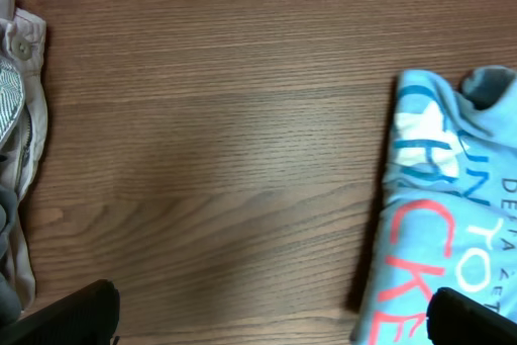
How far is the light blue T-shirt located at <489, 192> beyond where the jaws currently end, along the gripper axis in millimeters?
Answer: approximately 188 millimeters
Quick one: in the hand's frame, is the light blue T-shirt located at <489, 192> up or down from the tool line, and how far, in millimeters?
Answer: 64 millimeters down
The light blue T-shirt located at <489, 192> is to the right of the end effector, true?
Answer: yes
